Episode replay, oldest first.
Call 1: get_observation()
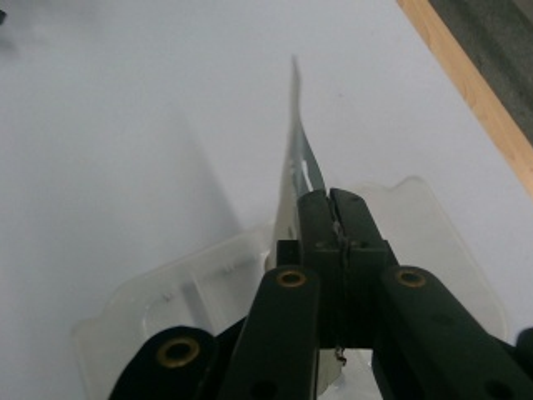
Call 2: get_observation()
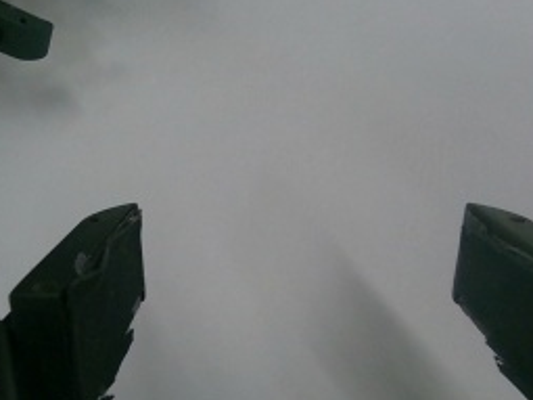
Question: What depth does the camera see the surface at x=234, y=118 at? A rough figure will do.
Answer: about 20cm

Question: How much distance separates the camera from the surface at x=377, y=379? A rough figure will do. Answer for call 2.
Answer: about 14cm

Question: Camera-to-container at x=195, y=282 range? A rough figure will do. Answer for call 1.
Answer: about 31cm

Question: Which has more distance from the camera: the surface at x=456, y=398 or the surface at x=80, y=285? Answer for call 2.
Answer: the surface at x=456, y=398

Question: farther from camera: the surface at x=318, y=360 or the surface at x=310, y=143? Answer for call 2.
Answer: the surface at x=310, y=143

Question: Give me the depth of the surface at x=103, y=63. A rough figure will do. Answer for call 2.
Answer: about 23cm

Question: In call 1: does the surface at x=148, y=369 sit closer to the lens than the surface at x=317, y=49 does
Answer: yes

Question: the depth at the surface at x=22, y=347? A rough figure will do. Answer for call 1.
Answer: about 29cm

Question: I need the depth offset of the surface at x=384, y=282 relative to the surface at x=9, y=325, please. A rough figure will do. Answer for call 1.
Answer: about -22cm

